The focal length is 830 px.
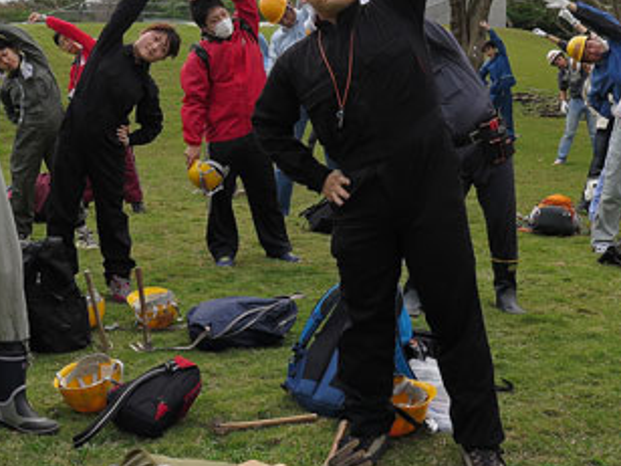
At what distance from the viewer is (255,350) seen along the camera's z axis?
565 cm

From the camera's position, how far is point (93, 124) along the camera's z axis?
650 centimetres

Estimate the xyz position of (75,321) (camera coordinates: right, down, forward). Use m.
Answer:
(-1.60, 0.60, 5.61)

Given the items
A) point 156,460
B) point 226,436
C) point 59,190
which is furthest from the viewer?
point 59,190

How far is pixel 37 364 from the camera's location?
534 cm

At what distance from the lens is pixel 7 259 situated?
12.8ft

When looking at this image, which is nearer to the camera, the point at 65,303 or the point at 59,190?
the point at 65,303

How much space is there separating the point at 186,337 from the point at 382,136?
2.80 meters

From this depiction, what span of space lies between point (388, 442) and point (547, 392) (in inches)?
49.3

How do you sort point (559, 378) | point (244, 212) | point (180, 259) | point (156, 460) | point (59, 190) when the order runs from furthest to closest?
1. point (244, 212)
2. point (180, 259)
3. point (59, 190)
4. point (559, 378)
5. point (156, 460)

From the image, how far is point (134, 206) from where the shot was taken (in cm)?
1106

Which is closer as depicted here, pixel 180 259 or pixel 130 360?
pixel 130 360

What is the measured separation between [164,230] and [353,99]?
21.7 feet

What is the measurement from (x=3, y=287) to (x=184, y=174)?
11130 millimetres

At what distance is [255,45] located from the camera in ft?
25.7

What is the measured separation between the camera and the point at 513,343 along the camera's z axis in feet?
19.1

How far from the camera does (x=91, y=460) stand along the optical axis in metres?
3.89

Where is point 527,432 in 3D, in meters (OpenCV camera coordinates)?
(1.07, 0.98, 4.35)

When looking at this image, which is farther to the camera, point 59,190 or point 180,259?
point 180,259

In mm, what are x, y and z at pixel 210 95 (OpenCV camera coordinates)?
(-945, -1295, 7724)

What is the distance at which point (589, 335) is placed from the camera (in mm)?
6093

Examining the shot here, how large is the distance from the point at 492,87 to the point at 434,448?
8760 mm

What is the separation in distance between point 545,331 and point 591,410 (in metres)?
1.49
